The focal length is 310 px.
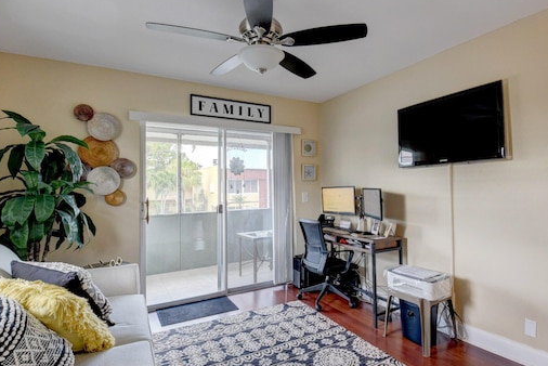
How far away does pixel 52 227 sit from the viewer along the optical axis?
2.75 m

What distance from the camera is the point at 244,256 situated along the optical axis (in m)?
4.20

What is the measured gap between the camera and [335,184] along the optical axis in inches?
169

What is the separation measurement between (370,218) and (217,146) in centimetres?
207

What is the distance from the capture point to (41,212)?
2.35 metres

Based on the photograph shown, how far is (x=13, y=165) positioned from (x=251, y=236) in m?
2.53

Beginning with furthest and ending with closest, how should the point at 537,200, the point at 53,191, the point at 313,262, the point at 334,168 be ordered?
the point at 334,168 → the point at 313,262 → the point at 53,191 → the point at 537,200

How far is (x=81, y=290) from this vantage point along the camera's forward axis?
1.90m

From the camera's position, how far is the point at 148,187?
3626 millimetres

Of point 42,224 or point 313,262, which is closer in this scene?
point 42,224

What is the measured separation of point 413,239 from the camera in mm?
3138

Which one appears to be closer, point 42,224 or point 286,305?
point 42,224

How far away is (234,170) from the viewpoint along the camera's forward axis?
4.08 meters

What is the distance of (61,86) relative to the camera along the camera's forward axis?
3.16m

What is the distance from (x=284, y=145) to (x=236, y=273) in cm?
180

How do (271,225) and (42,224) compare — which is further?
(271,225)

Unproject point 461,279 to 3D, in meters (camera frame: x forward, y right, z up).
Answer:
(2.68, 1.65, -0.84)

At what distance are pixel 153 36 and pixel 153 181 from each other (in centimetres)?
165

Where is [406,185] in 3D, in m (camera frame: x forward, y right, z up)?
(3.19, 1.40, -0.02)

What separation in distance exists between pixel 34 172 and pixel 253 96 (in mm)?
2448

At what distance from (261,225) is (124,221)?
1657mm

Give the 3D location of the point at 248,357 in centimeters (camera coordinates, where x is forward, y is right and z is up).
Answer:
(252, -19, -134)

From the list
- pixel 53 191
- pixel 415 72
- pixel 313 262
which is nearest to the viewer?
pixel 53 191
